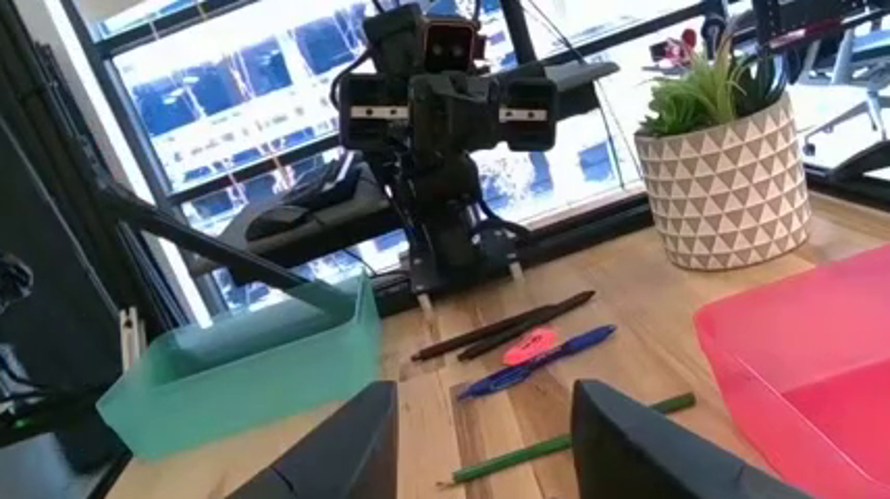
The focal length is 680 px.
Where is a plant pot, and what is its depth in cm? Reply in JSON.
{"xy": [722, 173], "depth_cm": 56.0}
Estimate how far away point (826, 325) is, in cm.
40.2
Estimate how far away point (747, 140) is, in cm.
54.6
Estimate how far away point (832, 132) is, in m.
3.18
